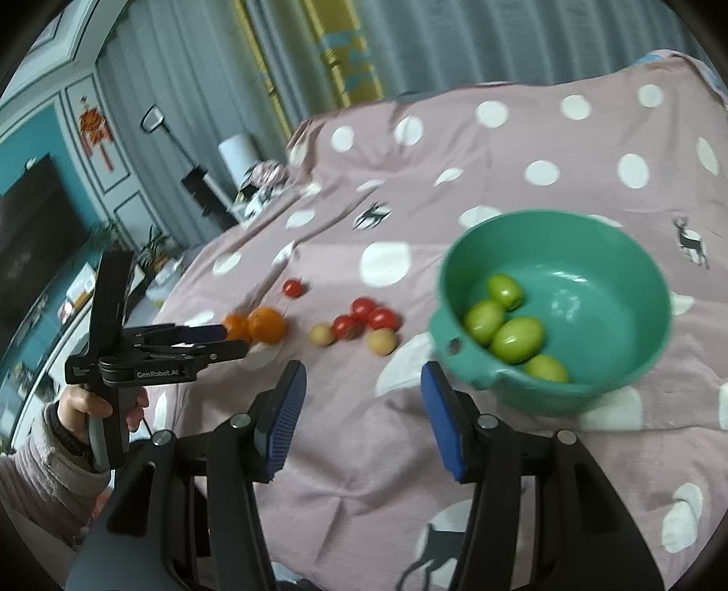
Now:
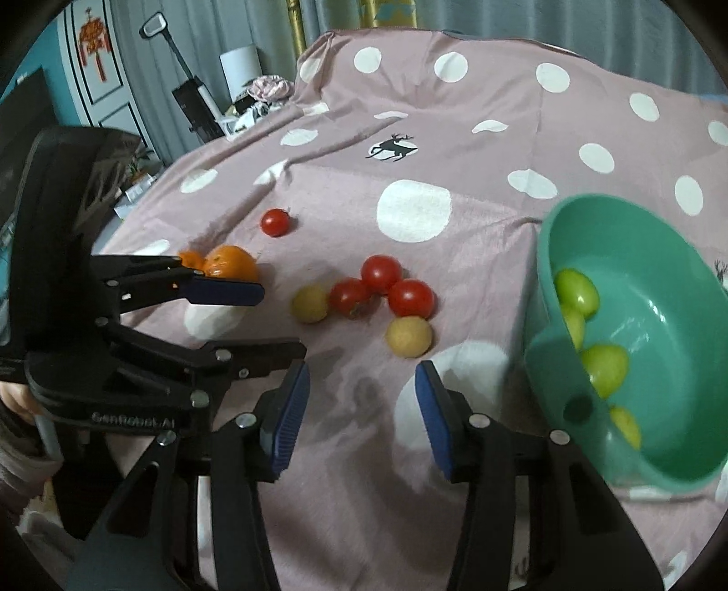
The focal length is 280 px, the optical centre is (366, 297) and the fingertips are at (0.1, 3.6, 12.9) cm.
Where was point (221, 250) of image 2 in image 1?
[258, 311]
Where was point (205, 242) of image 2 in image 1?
[246, 307]
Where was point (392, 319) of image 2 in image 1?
[370, 334]
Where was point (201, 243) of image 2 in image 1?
[243, 308]
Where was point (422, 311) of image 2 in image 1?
[389, 325]
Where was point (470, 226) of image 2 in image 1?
[424, 265]
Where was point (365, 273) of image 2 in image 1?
[353, 310]
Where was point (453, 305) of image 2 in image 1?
[412, 319]
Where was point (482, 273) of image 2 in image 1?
[431, 295]
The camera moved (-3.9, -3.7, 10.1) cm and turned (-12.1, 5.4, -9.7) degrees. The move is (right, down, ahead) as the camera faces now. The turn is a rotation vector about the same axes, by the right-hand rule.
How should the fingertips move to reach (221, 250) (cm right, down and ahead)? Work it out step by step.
In image 1: (258, 311)
Lens distortion: too large to triangulate
Estimated depth: about 19.9 cm
Right of the camera: about -11.5 cm
Down from the camera: about -3.7 cm
From the fingertips = (right, down, depth) - fingertips = (-11.5, -3.7, 19.9) - (0.1, 3.6, 12.9) = (-11.6, -7.3, 7.0) cm
Between the fingers? no
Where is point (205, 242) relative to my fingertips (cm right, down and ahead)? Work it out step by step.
In image 1: (246, 307)
Lens distortion: too large to triangulate
Estimated depth: about 24.1 cm
Right of the camera: about -15.9 cm
Down from the camera: about -5.5 cm
From the fingertips = (right, down, depth) - fingertips = (-15.9, -5.5, 24.1) - (0.1, 3.6, 12.9) = (-16.0, -9.1, 11.2) cm
Between the fingers? no
